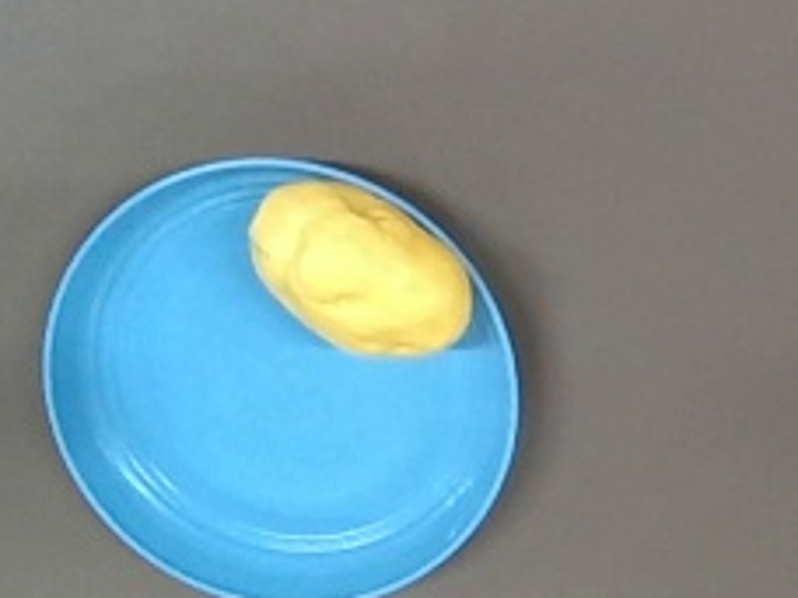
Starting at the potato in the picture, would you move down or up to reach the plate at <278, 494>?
Down.

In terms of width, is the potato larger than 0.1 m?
No.

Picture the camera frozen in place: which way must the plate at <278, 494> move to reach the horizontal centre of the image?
Right.

